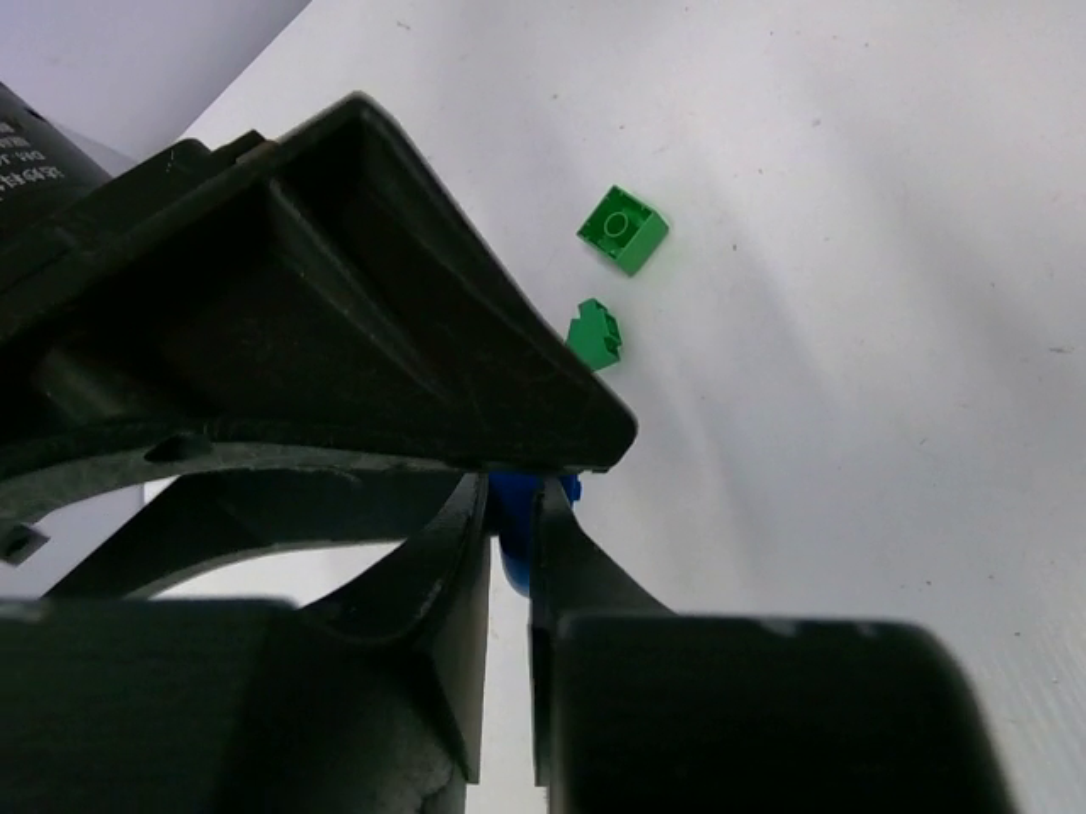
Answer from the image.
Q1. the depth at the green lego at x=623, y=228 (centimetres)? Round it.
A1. Approximately 33 centimetres.

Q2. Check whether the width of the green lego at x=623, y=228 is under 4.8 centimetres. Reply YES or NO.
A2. YES.

